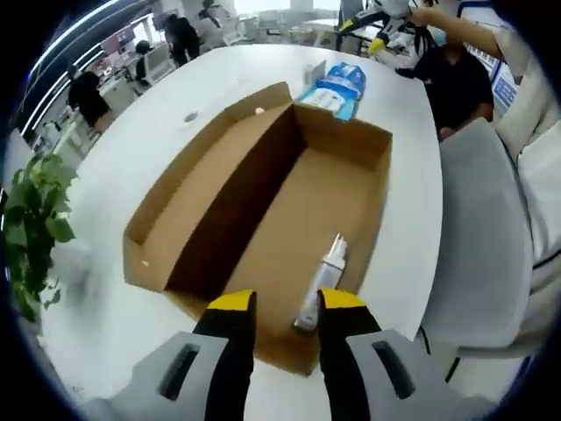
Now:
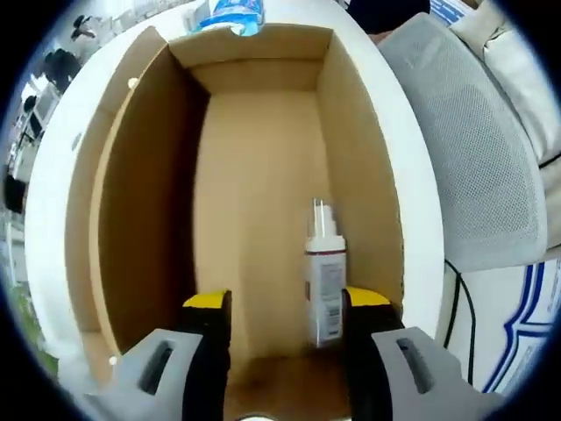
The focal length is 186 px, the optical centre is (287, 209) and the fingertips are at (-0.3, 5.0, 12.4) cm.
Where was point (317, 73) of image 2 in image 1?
[377, 160]
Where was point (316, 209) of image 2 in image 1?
[337, 240]
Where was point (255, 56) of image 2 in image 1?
[342, 136]
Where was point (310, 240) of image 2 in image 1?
[326, 255]
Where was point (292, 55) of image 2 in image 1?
[364, 144]
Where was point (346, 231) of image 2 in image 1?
[349, 260]
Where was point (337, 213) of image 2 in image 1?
[350, 250]
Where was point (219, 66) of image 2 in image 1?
[318, 132]
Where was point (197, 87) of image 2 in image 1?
[300, 137]
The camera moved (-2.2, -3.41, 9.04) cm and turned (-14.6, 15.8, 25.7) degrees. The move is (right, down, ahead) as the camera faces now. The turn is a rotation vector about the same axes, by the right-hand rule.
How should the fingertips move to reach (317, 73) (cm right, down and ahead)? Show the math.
In image 1: (377, 160)
Lens distortion: too large to triangulate
Depth by eye ≈ 15.6 cm
Right of the camera ≈ 3.2 cm
Down from the camera ≈ -14.4 cm
From the fingertips = (right, down, depth) − fingertips = (3.2, -14.4, 15.6) − (-0.3, 5.0, 12.4) = (3.5, -19.4, 3.2) cm
Would the fingertips close on that exact spot? no
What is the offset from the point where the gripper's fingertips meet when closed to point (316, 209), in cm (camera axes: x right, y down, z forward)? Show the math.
In image 1: (337, 240)
Lens distortion: too large to triangulate
Depth by eye ≈ 13.8 cm
Right of the camera = (x − centre x) × depth ÷ focal length = (316 − 287) × 13.8 ÷ 186 = 2.2 cm
Down from the camera = (y − centre y) × depth ÷ focal length = (209 − 209) × 13.8 ÷ 186 = 0.0 cm
From the fingertips = (right, down, depth) − fingertips = (2.2, 0.0, 13.8) − (-0.3, 5.0, 12.4) = (2.5, -5.0, 1.4) cm
Would the fingertips close on that exact spot? no
